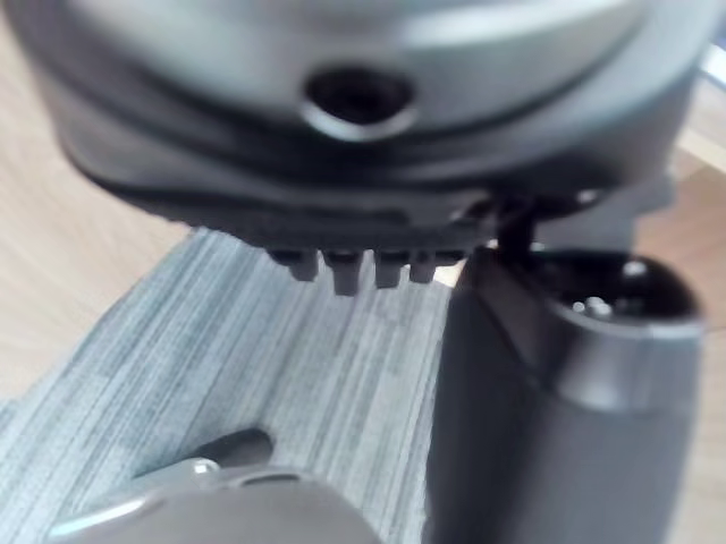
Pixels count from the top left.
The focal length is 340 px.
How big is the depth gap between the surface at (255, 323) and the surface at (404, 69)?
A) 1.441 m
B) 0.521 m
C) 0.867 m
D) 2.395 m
B)
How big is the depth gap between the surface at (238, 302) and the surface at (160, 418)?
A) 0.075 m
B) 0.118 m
A)
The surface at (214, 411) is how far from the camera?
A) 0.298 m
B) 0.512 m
B)
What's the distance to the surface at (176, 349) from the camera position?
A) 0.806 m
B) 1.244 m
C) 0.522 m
C)
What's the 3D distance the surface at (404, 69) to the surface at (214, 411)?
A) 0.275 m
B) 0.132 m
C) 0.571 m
C)
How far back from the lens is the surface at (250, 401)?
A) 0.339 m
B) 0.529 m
B)
